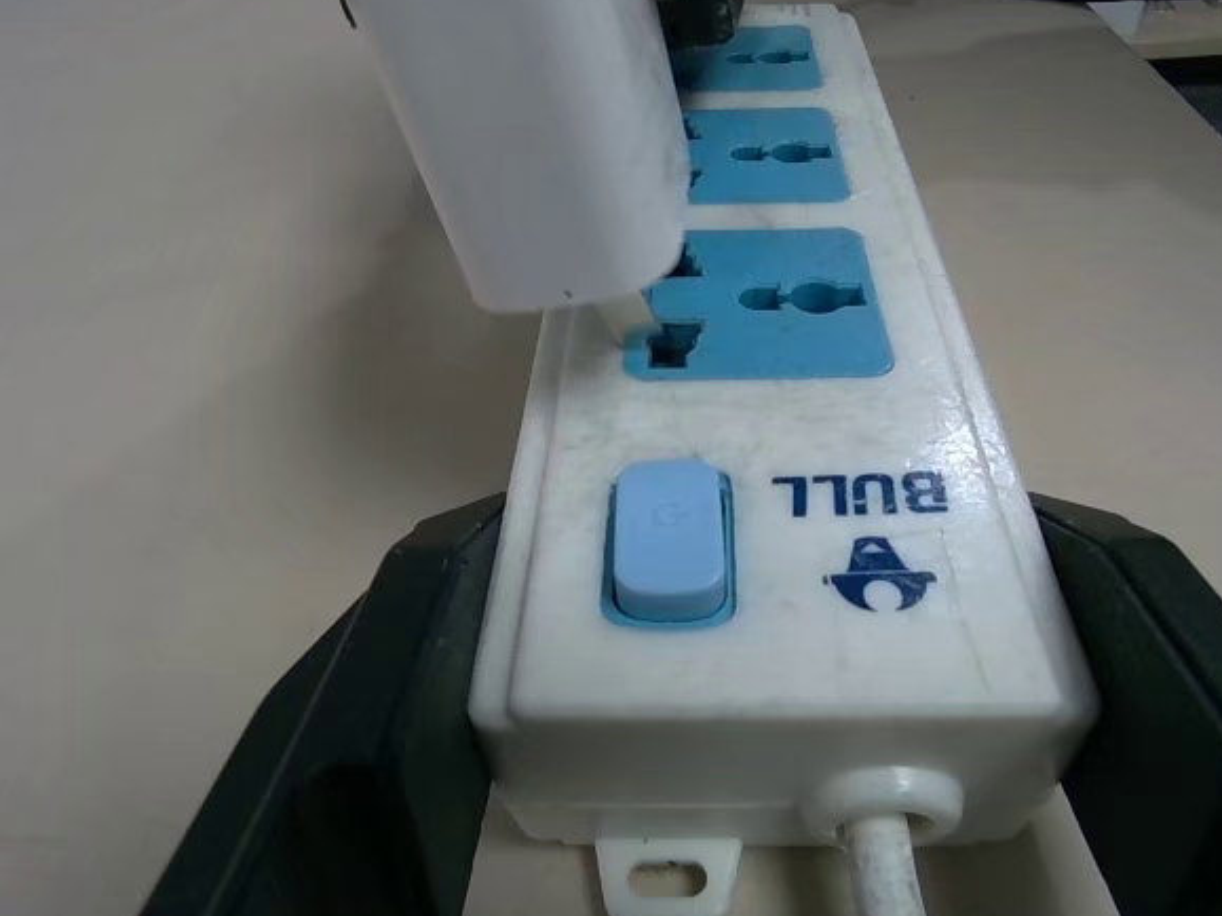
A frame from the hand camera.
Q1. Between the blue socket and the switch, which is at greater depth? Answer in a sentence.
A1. My answer is the blue socket.

